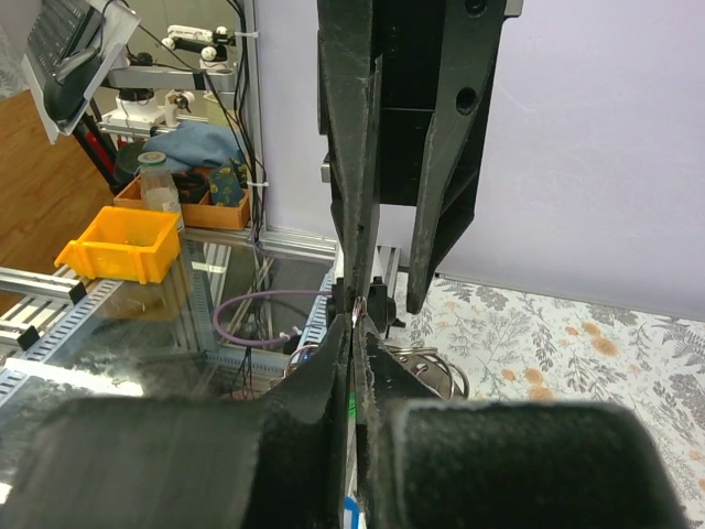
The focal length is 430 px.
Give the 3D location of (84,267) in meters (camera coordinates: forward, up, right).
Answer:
(0.716, 0.004, -0.456)

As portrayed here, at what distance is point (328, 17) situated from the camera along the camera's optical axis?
161 millimetres

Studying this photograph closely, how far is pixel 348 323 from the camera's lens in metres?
0.133

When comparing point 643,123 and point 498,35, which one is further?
point 643,123

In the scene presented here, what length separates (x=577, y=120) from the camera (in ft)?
2.244

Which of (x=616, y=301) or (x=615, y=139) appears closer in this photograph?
(x=615, y=139)

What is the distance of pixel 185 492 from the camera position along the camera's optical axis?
0.030 metres

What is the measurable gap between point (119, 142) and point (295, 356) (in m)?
1.107

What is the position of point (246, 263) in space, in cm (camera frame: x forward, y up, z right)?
(81.9, 1.1, -20.9)

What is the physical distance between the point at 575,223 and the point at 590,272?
121 millimetres

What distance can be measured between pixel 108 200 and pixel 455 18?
103.27 inches

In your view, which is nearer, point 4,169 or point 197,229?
point 197,229

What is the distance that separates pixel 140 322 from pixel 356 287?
0.623 metres

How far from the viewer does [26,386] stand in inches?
22.32

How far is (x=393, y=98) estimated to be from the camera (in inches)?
7.30

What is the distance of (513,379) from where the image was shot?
2.103 ft

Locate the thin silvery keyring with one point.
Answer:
(359, 304)

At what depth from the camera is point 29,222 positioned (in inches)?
72.00
